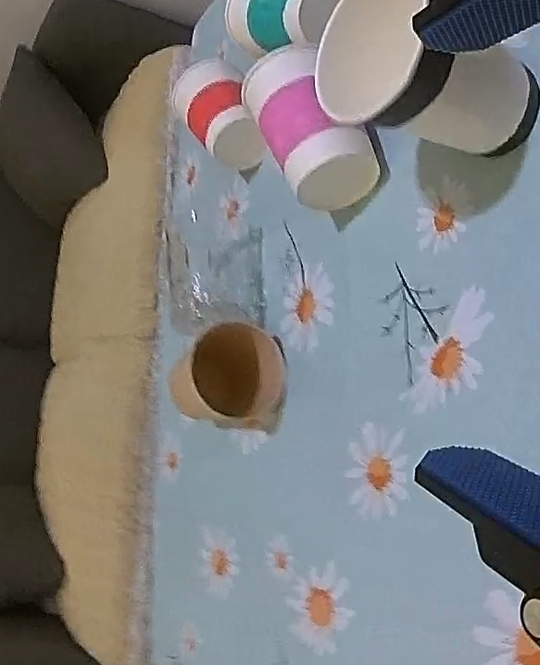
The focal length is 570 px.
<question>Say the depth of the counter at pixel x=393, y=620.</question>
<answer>27.8 centimetres.</answer>
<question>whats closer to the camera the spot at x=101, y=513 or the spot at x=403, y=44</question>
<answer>The spot at x=403, y=44.</answer>
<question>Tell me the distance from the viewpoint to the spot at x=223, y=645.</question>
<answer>Approximately 42.1 centimetres.</answer>
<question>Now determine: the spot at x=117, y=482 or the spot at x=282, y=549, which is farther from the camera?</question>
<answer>The spot at x=117, y=482 sits farther back.</answer>
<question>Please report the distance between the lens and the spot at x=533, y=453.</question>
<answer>Looks like 22.6 centimetres.</answer>
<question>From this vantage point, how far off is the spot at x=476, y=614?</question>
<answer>The camera is 23.4 centimetres from the spot at x=476, y=614.</answer>
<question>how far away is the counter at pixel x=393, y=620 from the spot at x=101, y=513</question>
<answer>It comes to 68.7 centimetres.</answer>
